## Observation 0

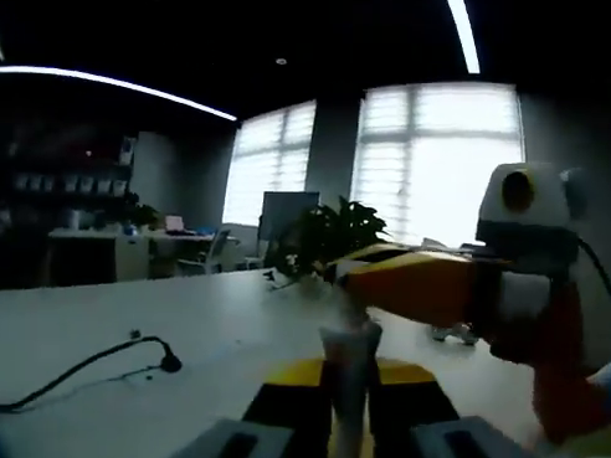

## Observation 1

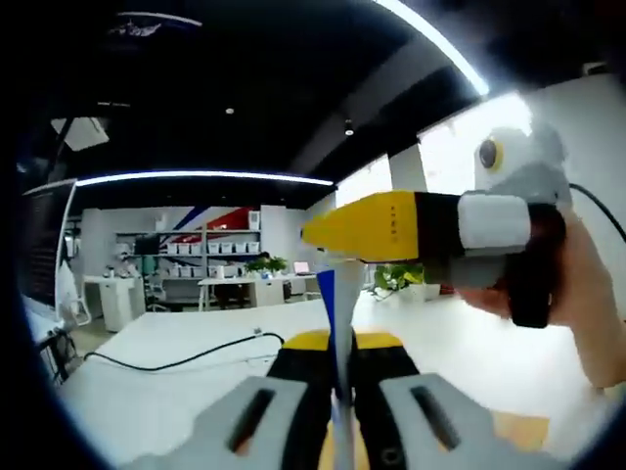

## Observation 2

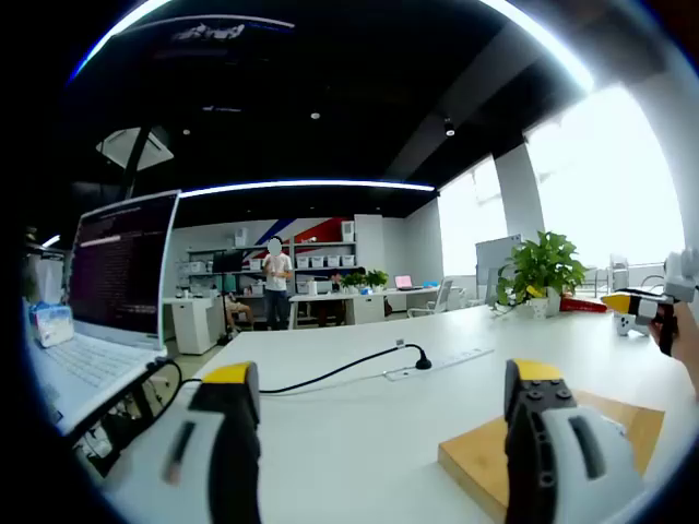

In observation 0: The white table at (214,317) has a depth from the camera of 0.6m.
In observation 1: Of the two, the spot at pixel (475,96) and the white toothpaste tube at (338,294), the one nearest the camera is the white toothpaste tube at (338,294).
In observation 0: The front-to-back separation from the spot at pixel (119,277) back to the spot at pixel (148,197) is 2.2m.
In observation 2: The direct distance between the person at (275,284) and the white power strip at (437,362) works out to 3.0m.
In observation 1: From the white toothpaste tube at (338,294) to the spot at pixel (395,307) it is 0.8m.
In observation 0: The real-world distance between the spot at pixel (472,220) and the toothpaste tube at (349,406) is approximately 2.4m.
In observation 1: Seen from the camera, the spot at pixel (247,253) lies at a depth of 4.7m.
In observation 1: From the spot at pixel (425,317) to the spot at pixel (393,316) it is 0.1m.
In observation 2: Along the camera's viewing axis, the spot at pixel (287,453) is 0.2m out.
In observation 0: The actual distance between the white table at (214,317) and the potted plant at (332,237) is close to 0.5m.
